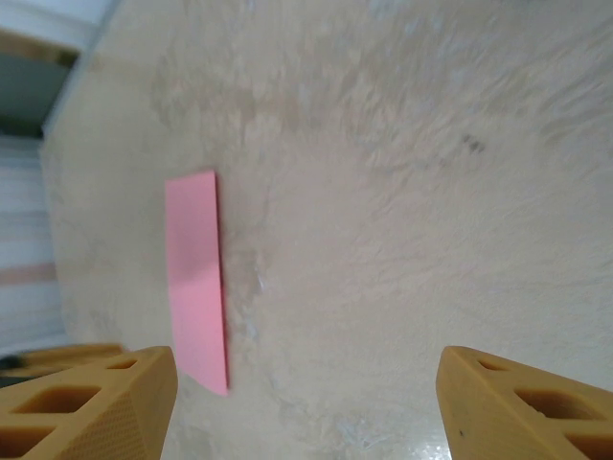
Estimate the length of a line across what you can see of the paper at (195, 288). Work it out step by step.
True size ≈ 20.2 cm
Opposite edges: (189, 175), (201, 383)
Apparent size = √((201 - 189)² + (383 - 175)²) = 208 px
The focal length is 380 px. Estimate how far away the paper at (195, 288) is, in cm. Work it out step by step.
Depth = focal length × true size / apparent size = 380 × 20.2 / 208 = 36.9 cm
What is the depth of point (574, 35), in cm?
15.4
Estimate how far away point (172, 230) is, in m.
0.39
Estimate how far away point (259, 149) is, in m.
0.29
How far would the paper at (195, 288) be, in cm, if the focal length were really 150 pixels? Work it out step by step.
Depth = focal length × true size / apparent size = 150 × 20.2 / 208 = 14.6 cm
